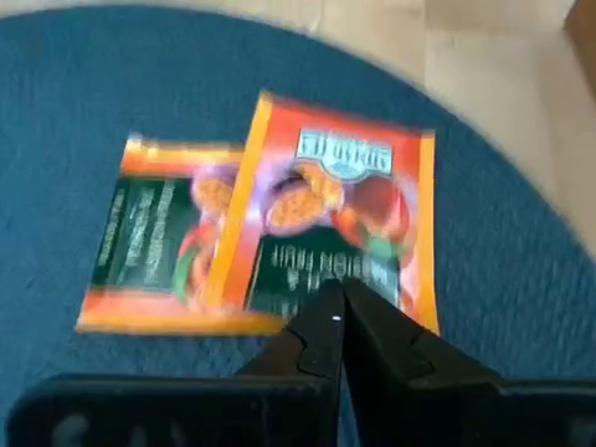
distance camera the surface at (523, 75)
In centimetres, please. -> About 16.1 centimetres.
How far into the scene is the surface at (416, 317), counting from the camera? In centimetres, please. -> 11.7 centimetres.
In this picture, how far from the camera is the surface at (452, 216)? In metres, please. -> The camera is 0.132 metres from the surface at (452, 216).
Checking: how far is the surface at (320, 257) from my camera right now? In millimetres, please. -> The camera is 124 millimetres from the surface at (320, 257).
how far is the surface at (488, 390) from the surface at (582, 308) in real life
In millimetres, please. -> roughly 104 millimetres
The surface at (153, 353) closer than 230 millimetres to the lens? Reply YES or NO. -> YES.
